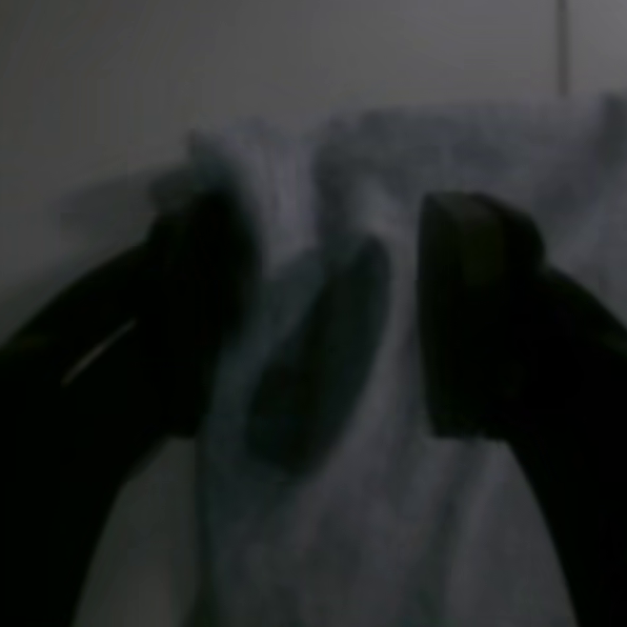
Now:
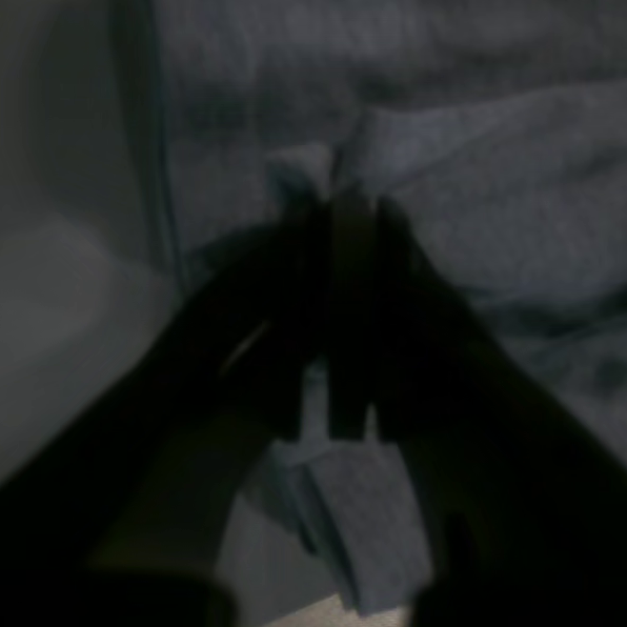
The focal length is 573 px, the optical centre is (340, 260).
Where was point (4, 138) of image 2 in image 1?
out of view
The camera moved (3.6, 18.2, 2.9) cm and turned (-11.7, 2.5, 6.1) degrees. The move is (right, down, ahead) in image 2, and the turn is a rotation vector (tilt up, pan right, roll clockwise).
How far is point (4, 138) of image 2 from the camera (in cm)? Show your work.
Same point in image 1: out of view, so can't triangulate
Estimated depth ≈ 13.7 cm
